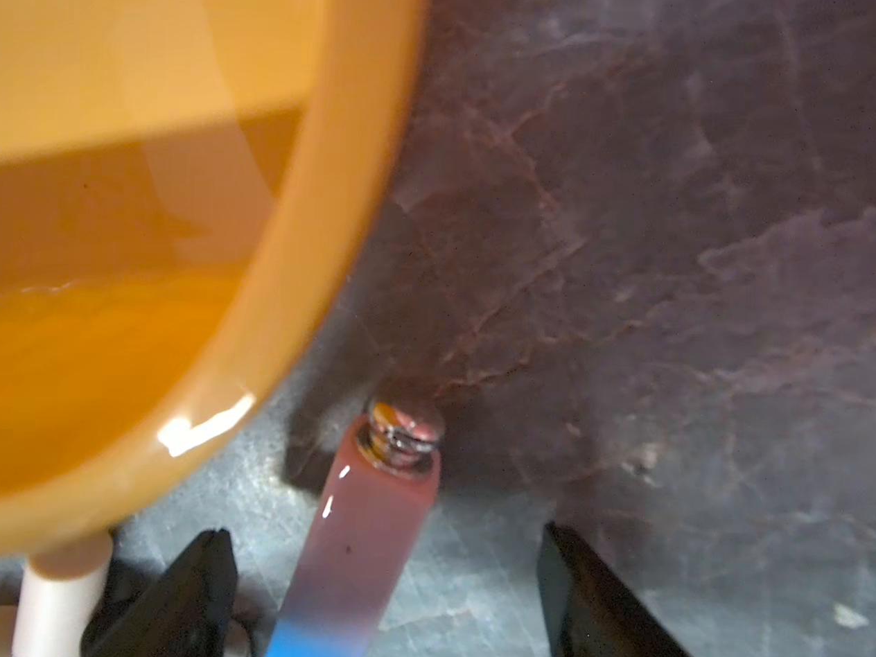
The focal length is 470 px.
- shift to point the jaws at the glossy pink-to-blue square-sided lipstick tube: 0.005 metres to the left, 0.005 metres up
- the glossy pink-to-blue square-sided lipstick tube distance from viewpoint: 0.090 metres
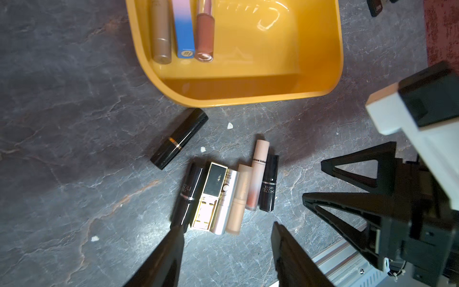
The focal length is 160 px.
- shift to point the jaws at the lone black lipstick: 0.054 metres to the left, 0.009 metres up
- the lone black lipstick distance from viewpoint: 0.184 metres
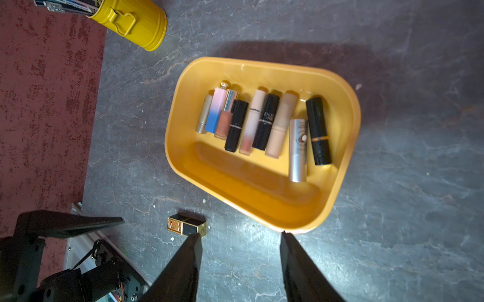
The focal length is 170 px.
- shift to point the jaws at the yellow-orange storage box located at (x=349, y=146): 0.100 metres to the right, 0.019 metres up
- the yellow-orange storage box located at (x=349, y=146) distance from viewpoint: 0.155 metres
